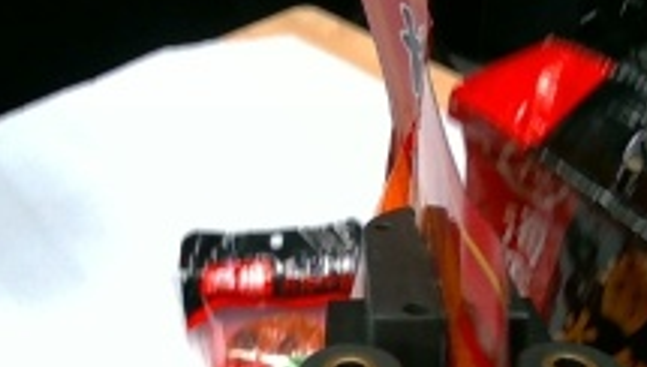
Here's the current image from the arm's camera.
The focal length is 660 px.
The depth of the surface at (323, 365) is 71 millimeters.
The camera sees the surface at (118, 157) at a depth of 524 millimeters.
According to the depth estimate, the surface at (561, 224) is 199 millimeters from the camera.
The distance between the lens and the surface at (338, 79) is 591 millimeters.
